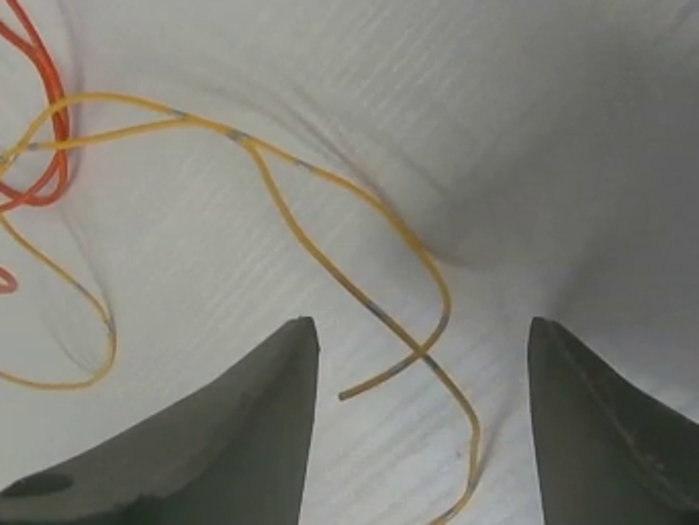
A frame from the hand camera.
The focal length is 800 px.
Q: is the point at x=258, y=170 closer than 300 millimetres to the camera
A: yes
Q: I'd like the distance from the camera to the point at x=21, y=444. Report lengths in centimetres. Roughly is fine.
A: 26 centimetres.
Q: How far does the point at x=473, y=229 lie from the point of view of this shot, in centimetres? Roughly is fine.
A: Maybe 16 centimetres.
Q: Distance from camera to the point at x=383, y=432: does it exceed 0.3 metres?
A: no
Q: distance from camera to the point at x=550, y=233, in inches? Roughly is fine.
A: 6 inches or so.
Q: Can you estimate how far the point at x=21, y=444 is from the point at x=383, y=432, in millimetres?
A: approx 135 millimetres
